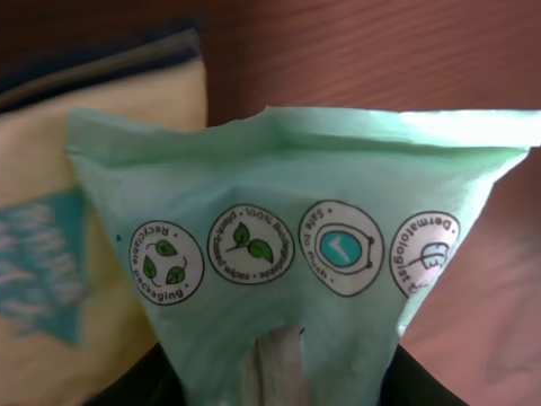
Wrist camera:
Taking the spot at pixel <100, 59> as the closer one, how much farther is the spot at pixel <436, 19>? In cm, please. 4.8 cm
In terms of depth, which comes first from the camera: the spot at pixel <85, 277> or the spot at pixel <457, 368>? the spot at pixel <85, 277>
Where along the depth axis is the spot at pixel <528, 89>, counting from the camera? In cm, please. 18.1 cm
Which is nearest the camera out of the spot at pixel <481, 271> and the spot at pixel <441, 25>? the spot at pixel <441, 25>
how far is the spot at pixel <100, 59> from the spot at pixel <85, 277> in real life
In cm, please. 6.3 cm
